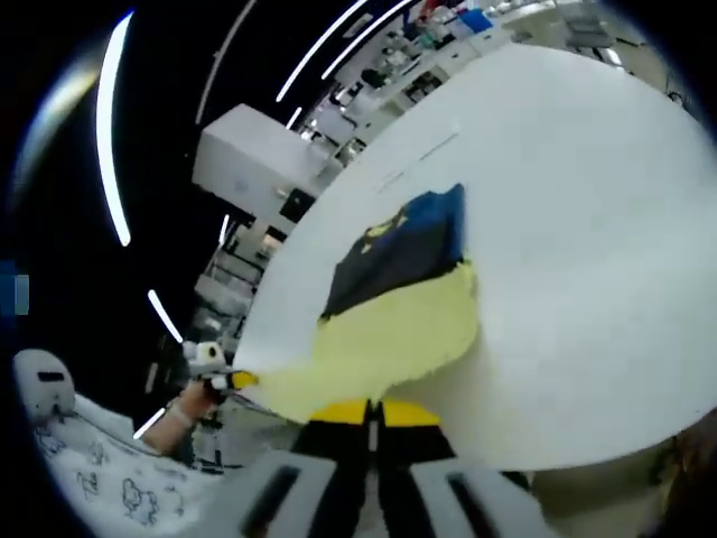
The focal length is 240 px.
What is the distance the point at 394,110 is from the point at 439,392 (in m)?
2.934

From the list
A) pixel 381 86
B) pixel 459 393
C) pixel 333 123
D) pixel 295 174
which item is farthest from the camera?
pixel 381 86

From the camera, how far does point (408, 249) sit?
347mm

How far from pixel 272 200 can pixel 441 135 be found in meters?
2.946

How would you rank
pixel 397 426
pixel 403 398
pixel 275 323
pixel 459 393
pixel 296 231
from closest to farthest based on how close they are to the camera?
pixel 397 426, pixel 459 393, pixel 403 398, pixel 275 323, pixel 296 231

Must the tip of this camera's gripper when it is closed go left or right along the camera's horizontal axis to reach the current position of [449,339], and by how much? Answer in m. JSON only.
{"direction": "right", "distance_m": 0.066}

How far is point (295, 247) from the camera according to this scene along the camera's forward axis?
119.3cm

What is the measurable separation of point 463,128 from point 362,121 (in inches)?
83.70

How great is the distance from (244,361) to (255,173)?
2489mm

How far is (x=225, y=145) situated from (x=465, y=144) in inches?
121.34

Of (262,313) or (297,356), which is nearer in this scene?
(297,356)

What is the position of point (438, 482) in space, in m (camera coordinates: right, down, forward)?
(0.020, 0.057, 0.049)

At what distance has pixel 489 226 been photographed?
25.4 centimetres

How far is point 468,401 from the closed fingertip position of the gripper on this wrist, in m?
0.108

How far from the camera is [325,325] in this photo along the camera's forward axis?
0.457 meters

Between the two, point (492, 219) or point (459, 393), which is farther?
point (492, 219)

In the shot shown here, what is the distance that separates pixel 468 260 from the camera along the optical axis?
25.9 cm

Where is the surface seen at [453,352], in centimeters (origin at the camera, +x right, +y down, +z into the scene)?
(8.0, 6.2, 21.3)

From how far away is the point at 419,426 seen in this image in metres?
0.083

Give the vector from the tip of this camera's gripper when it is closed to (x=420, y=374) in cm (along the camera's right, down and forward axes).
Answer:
(4.1, 3.4, 10.1)

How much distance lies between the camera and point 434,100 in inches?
25.60

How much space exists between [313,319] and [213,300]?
20.239ft

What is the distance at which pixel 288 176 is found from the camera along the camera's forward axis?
8.439ft

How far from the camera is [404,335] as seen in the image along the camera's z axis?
10.49 inches

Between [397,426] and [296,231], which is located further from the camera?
[296,231]

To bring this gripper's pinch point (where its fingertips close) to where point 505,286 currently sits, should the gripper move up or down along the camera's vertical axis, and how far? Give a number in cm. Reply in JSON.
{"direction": "up", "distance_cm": 5.8}

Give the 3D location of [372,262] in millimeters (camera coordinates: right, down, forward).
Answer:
(3, -46, 415)
